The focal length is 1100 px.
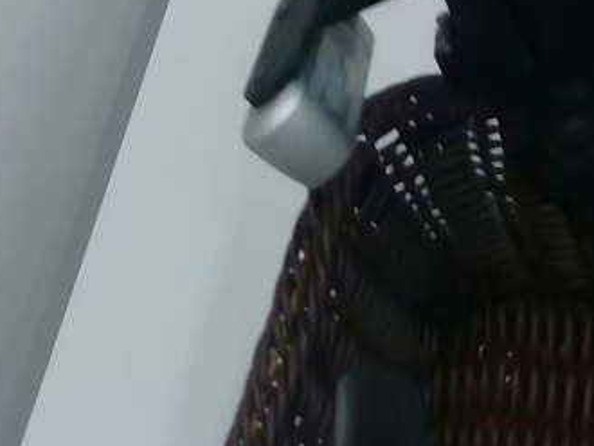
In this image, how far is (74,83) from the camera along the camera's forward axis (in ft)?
2.099

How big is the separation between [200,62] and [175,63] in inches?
0.71

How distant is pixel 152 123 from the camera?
0.623 meters

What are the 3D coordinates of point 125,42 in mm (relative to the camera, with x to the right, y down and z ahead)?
(-107, -113, 680)

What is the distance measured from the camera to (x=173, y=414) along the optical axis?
1.752 feet

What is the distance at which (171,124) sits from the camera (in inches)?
24.22

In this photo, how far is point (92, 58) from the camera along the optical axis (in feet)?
2.137

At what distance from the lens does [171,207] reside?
59.0 cm

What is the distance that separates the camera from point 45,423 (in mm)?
567

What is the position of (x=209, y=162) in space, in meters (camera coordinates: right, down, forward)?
(-0.047, -0.032, 0.589)

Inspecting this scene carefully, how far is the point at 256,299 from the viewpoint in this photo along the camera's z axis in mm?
539

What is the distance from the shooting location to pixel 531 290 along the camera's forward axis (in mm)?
466

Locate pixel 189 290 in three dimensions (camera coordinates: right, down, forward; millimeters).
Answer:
(-55, 35, 561)
